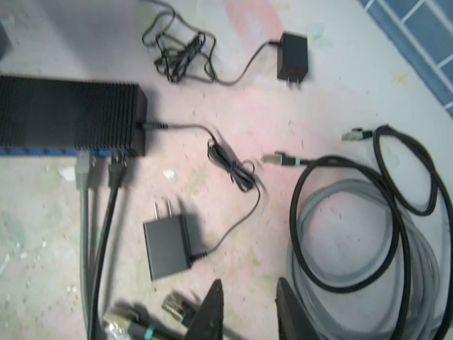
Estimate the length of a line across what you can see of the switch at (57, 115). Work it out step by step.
Real size ≈ 6.8 cm
Edge pixels: (57, 155), (58, 79)
Size in pixels = sqrt((58 - 57)^2 + (155 - 79)^2) = 76 px
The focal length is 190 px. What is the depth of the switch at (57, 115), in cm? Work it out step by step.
Distance from the camera = focal length * real size / size in pixels = 190 * 6.8 / 76 = 17.0 cm
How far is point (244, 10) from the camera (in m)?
0.278
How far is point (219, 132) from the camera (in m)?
0.233
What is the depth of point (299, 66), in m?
0.243
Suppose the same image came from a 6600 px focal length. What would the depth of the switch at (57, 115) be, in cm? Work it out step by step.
Distance from the camera = focal length * real size / size in pixels = 6600 * 6.8 / 76 = 590.5 cm
